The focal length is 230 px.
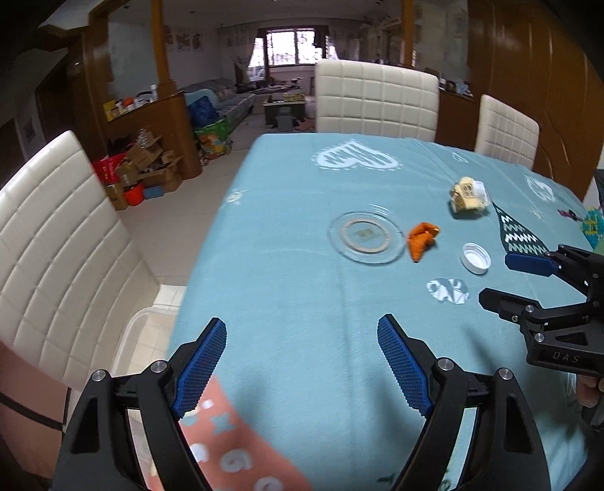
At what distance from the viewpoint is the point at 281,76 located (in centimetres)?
455.6

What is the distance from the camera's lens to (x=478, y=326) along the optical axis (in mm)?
164

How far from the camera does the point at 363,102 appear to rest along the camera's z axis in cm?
58.0

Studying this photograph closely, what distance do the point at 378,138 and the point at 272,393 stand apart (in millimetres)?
553

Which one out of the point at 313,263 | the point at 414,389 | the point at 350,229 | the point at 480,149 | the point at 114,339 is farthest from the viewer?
the point at 480,149

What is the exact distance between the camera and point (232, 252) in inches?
9.56

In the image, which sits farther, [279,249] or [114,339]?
[114,339]

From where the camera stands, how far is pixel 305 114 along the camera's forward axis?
2893mm

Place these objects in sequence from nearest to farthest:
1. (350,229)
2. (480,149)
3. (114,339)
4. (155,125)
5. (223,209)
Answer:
1. (350,229)
2. (223,209)
3. (114,339)
4. (480,149)
5. (155,125)

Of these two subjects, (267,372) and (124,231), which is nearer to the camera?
(267,372)

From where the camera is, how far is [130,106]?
1.478 m

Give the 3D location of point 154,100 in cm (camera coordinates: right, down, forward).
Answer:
(-133.6, -134.1, 148.6)

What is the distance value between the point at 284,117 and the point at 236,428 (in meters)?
3.234

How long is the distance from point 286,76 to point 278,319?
6.044m

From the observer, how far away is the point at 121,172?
158.8 cm

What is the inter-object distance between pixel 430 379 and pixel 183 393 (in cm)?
8.6

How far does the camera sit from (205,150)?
2.215 metres

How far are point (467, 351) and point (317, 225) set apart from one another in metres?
0.209

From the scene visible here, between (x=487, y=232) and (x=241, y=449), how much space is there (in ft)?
1.242

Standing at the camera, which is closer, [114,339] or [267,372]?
[267,372]

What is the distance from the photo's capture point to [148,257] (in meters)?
1.319

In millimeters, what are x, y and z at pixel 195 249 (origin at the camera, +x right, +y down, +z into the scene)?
(-666, 17, 1353)

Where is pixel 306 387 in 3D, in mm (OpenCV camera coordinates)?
(3, 101, 144)
